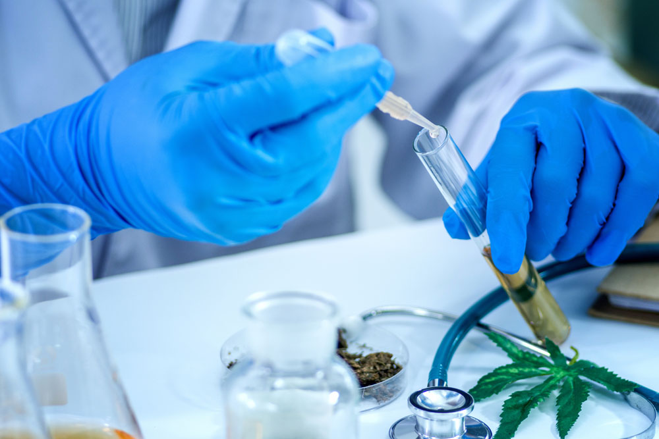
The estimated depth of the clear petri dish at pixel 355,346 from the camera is 18.2 in.
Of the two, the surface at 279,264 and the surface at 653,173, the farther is the surface at 279,264.
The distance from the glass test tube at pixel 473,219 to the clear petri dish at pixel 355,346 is 3.5 in.
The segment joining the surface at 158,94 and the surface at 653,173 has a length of 10.2 in.
